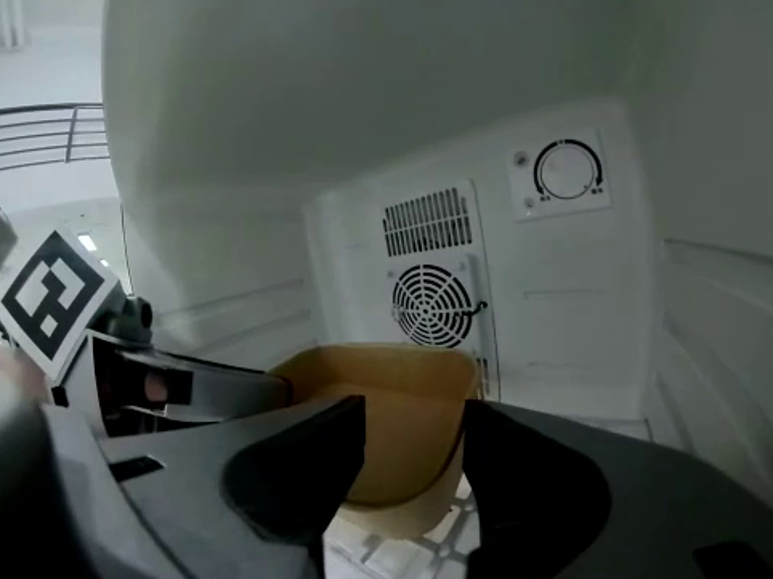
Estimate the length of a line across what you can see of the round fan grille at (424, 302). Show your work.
Physical span ≈ 7.9 cm
Edges: (394, 286), (470, 327)
Span in pixels = √((470 − 394)² + (327 − 286)²) = 86 px
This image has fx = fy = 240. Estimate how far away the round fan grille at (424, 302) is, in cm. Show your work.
Depth = focal length × physical span ÷ span in pixels = 240 × 7.9 ÷ 86 = 22.0 cm
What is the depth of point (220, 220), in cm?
21.4
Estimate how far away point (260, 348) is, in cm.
24.5
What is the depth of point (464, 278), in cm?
18.9
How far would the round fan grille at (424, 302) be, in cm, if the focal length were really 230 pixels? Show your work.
Depth = focal length × physical span ÷ span in pixels = 230 × 7.9 ÷ 86 = 21.1 cm
